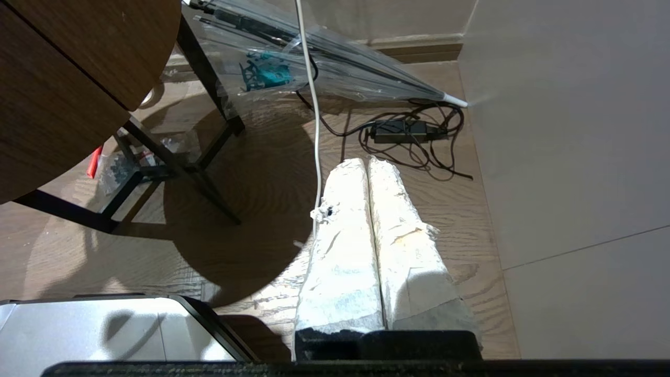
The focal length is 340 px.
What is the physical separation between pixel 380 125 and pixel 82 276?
2.244ft

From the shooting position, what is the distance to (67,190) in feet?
2.38

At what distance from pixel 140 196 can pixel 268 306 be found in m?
0.37

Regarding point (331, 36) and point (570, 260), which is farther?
point (331, 36)

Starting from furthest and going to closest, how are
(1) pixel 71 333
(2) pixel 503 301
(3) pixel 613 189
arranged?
(2) pixel 503 301
(1) pixel 71 333
(3) pixel 613 189

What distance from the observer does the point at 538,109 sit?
45.4 cm

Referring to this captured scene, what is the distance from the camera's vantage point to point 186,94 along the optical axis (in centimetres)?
85.8

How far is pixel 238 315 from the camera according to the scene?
67.6 cm

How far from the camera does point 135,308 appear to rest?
0.44 metres

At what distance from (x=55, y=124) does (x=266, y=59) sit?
44.3 cm

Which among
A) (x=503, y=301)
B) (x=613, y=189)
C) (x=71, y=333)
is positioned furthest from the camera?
(x=503, y=301)

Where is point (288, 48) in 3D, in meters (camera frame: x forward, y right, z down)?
(0.633, -0.079, -0.265)

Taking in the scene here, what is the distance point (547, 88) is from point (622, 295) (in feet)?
0.84

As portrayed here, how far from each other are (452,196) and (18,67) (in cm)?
65.1

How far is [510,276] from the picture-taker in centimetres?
58.9

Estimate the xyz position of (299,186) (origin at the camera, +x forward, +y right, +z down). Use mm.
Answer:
(775, -71, -8)

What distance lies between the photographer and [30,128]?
0.25m

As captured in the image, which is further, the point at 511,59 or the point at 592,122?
the point at 511,59

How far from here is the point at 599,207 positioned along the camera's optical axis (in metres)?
0.36

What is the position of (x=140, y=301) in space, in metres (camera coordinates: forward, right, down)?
(0.442, -0.249, 0.147)

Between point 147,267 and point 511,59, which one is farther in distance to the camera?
point 147,267

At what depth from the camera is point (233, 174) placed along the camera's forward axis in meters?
0.79

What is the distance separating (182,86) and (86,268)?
1.564 ft
